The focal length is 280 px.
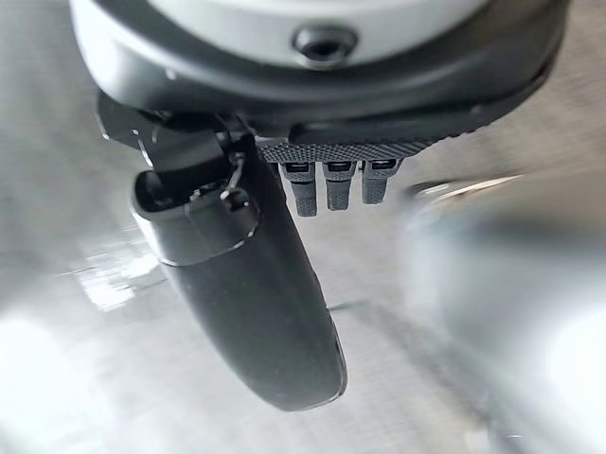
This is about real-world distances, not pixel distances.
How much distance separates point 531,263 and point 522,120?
0.520 metres

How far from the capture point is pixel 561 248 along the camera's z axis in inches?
5.69

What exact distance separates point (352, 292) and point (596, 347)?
20.93 inches

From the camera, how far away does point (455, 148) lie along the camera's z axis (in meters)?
0.561

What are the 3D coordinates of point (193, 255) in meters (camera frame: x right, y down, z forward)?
(-0.024, 0.004, 0.062)

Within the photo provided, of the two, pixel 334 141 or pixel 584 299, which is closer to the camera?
pixel 334 141

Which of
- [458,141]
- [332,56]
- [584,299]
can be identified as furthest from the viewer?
[458,141]

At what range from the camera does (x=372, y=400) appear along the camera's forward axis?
705mm

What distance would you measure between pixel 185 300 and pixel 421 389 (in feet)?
2.416

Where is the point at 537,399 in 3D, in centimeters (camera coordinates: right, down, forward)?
(13.8, 9.6, 16.5)

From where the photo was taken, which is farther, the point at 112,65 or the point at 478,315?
the point at 478,315

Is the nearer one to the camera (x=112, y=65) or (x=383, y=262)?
(x=112, y=65)

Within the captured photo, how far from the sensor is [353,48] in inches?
1.74

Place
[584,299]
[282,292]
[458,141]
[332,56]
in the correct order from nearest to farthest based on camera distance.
[332,56] < [282,292] < [584,299] < [458,141]

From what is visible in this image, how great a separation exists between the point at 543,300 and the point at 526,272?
0.64 inches

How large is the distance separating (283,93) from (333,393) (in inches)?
3.60

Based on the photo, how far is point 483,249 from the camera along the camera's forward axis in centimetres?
16.8

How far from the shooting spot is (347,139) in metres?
0.063

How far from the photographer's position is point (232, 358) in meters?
0.079

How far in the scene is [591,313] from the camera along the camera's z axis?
14.1 cm

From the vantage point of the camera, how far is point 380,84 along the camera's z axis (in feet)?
0.160

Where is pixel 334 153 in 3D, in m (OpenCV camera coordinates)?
(0.010, -0.026, 0.089)

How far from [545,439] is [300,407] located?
183 mm
